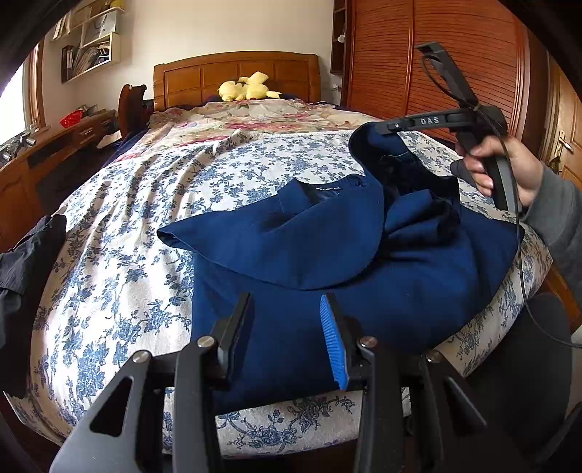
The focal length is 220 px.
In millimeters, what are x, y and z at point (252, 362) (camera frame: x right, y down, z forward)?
(-23, 75, 124)

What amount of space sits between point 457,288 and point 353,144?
8.39 inches

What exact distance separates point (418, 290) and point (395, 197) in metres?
0.10

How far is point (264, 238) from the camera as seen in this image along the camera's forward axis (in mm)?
199

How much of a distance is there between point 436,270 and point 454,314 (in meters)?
0.05

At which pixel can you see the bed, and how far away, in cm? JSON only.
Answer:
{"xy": [120, 255], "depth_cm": 26.2}

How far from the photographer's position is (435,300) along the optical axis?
0.16 metres

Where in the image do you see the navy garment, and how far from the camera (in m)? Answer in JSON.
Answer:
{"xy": [327, 262], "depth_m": 0.183}

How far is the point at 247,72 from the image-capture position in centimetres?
144.8

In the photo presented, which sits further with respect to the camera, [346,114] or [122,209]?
[346,114]

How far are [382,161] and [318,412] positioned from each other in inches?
11.85

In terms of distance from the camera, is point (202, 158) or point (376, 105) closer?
point (202, 158)

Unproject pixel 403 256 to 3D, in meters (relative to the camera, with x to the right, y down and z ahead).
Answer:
(0.103, 0.014, 0.184)

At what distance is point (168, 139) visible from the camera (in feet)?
2.67

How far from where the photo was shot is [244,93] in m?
1.40

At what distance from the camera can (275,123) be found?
3.283 feet

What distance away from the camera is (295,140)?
0.71 meters

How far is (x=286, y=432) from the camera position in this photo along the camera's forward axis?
0.12m

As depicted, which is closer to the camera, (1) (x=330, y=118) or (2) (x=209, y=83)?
(1) (x=330, y=118)
